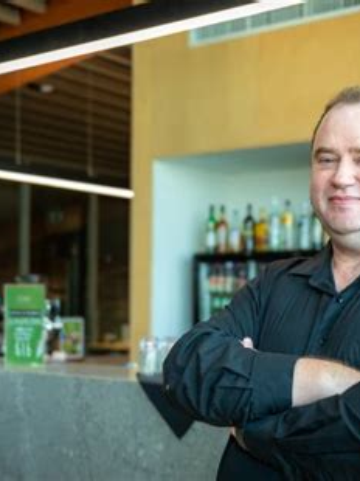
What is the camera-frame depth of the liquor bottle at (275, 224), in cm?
571.1
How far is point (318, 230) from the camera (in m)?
5.48
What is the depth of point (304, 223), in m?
5.56
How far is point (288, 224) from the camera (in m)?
5.66
